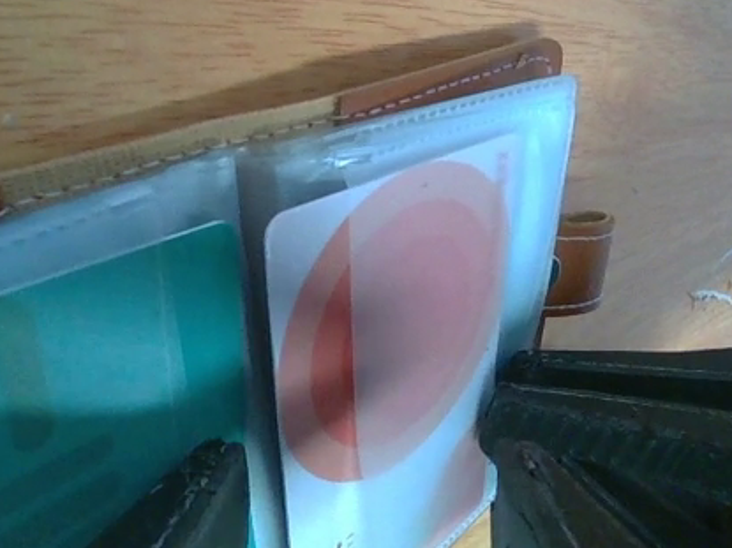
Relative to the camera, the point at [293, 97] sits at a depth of 96 mm.
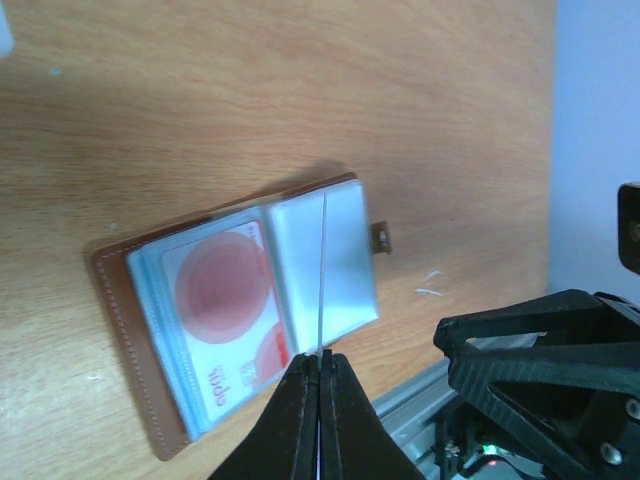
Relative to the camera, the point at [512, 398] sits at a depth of 174 mm.
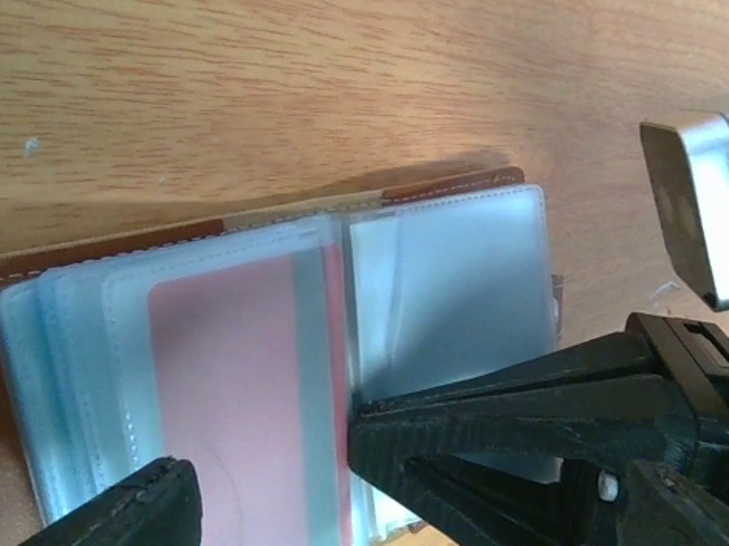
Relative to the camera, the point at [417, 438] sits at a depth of 145 mm.
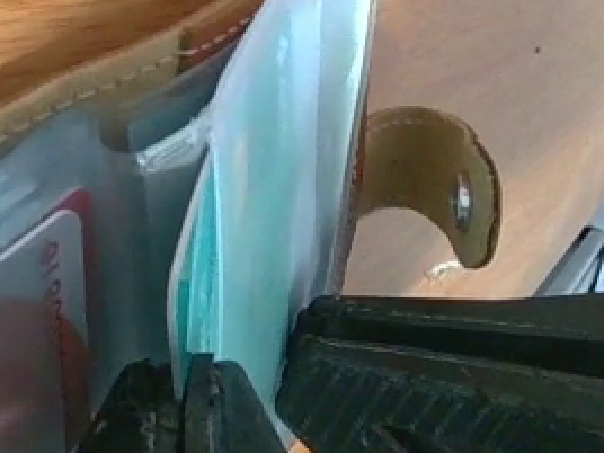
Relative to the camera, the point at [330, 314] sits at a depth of 156 mm.
